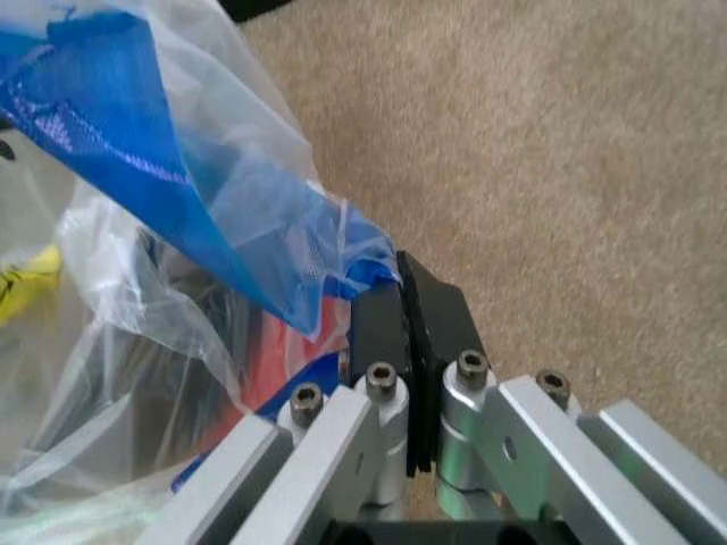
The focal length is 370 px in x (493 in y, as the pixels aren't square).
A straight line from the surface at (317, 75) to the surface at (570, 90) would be 279 millimeters long.
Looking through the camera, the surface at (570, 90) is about 363 millimeters away.
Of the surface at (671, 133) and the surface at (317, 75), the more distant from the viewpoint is the surface at (317, 75).
